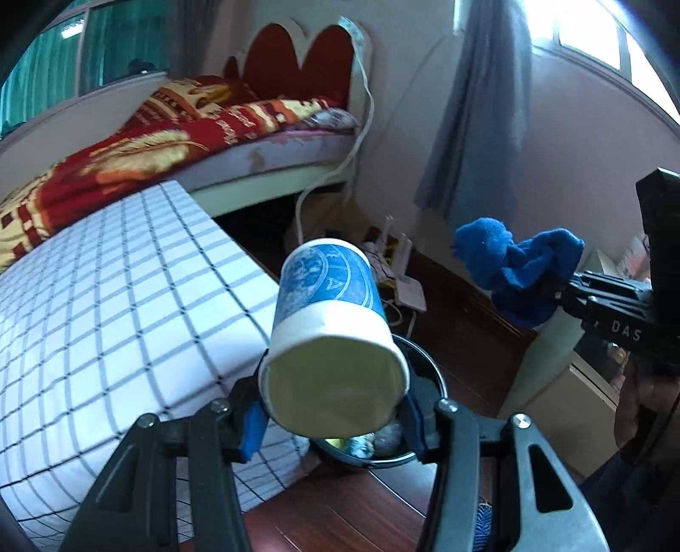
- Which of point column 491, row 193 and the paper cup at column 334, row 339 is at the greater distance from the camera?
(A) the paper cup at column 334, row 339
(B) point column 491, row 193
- (B) point column 491, row 193
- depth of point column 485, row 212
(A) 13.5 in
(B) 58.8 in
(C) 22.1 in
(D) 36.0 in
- (C) 22.1 in
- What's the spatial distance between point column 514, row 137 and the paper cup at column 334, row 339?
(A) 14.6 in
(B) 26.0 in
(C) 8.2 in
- (B) 26.0 in
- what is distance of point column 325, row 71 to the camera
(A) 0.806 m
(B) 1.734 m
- (A) 0.806 m
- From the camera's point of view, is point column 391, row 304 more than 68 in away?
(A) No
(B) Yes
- (A) No
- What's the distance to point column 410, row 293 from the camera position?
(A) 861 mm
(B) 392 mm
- (A) 861 mm
